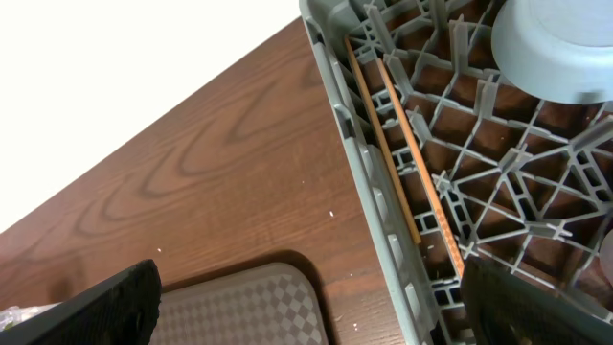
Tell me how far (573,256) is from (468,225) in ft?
0.257

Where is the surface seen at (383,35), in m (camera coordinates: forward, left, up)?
(0.303, -0.078, 0.132)

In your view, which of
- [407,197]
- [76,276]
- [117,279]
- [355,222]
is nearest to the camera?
[117,279]

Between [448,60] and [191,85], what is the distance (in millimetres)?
355

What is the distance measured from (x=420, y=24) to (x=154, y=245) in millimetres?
477

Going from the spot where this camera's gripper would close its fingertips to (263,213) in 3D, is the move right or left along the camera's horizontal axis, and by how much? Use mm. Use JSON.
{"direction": "left", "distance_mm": 51}

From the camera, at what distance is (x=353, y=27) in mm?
351

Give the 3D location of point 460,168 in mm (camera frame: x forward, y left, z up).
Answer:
(291, -147, 3)

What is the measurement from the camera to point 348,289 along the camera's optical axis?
338 mm

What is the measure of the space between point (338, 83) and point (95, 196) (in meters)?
0.534

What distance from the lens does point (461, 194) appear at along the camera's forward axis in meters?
0.282

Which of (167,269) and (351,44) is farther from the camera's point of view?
(167,269)

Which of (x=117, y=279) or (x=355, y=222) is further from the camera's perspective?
(x=355, y=222)

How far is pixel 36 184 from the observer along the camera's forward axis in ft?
1.931

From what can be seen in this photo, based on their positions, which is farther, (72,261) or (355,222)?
(72,261)

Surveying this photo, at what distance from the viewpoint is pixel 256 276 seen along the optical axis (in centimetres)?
38.9

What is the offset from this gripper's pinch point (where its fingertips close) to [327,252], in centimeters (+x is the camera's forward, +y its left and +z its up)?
(26.0, -2.7, -5.8)

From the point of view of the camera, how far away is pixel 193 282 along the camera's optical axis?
44.0cm

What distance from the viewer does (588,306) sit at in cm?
23.7

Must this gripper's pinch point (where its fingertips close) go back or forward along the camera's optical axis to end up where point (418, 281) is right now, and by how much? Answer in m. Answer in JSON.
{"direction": "forward", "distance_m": 0.167}

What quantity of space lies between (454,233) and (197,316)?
13.68 inches

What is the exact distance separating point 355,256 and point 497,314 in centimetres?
26.6

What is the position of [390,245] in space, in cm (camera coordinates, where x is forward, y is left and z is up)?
(23.1, -6.5, -5.6)

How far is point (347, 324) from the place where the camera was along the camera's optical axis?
33.3cm

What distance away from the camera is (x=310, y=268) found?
1.185 ft

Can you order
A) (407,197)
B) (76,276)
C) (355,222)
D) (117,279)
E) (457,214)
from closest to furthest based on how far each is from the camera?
(117,279) → (457,214) → (407,197) → (355,222) → (76,276)

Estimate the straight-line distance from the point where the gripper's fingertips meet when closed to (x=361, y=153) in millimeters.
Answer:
171
